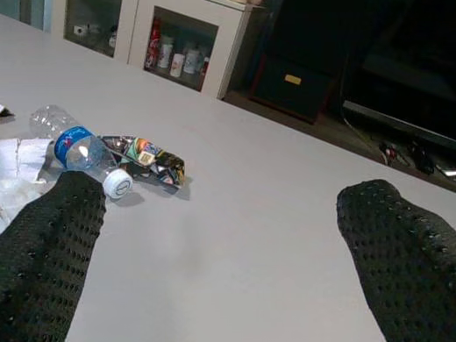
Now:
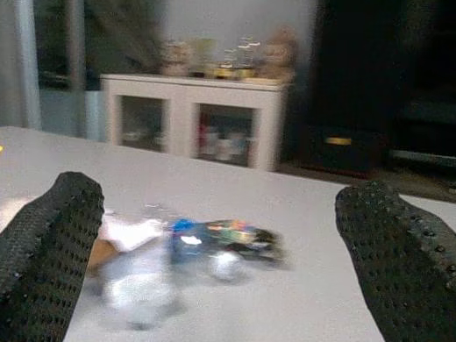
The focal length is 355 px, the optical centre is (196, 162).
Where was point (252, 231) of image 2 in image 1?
[155, 152]
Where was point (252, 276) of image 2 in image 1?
[143, 199]
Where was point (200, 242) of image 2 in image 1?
[91, 154]
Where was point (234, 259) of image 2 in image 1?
[123, 177]
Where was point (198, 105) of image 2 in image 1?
[158, 9]
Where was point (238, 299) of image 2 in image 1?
[118, 220]
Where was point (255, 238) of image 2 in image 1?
[154, 161]
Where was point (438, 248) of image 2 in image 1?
on the gripper
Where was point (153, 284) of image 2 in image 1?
[19, 192]
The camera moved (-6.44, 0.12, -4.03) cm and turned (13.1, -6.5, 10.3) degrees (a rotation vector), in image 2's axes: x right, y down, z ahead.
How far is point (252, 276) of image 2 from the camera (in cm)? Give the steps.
Same point in image 1: (143, 199)
Lens distortion: small
Without the rotation = (143, 199) rotated by (-13.1, 6.5, -10.3) degrees = (197, 289)
Parallax in x = 197 - 252 = -55 px
Pixels from centre = 197 - 196 = 1 px
Depth = (focal length * move right - pixels from centre * move ahead) / parallax = (355 * (-6.44) - 1 * (-4.03)) / (-55) = (-2286.2 - (-4.03)) / (-55) = -2282.17 / (-55) = 41.5 cm
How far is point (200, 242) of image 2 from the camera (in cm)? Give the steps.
Same point in image 1: (91, 154)
Lens distortion: small
Without the rotation = (91, 154) rotated by (-13.1, 6.5, -10.3) degrees = (139, 251)
Parallax in x = 139 - 200 = -61 px
Pixels from centre = 139 - 196 = -57 px
Depth = (focal length * move right - pixels from centre * move ahead) / parallax = (355 * (-6.44) - (-57) * (-4.03)) / (-61) = (-2286.2 - 229.71) / (-61) = -2515.91 / (-61) = 41.2 cm
